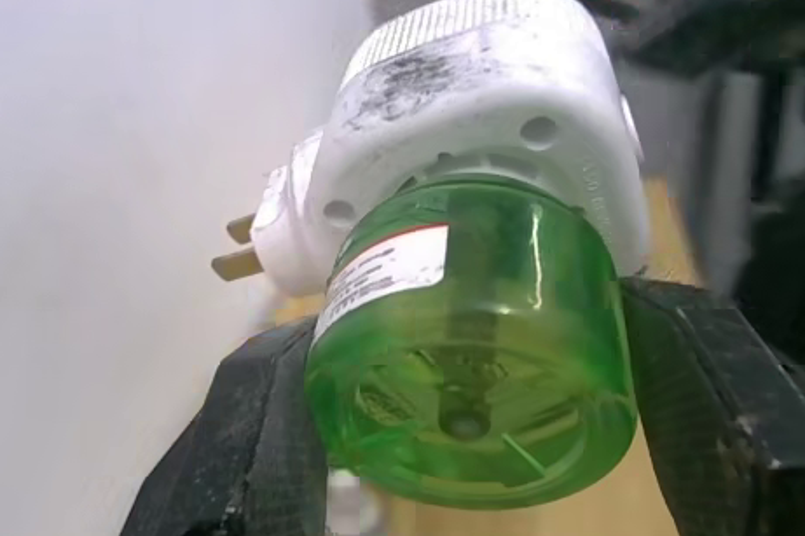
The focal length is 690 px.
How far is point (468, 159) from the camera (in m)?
0.101
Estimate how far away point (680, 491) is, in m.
0.077
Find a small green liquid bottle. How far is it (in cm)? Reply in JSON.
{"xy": [472, 384], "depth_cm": 8.1}
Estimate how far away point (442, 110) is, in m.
0.098
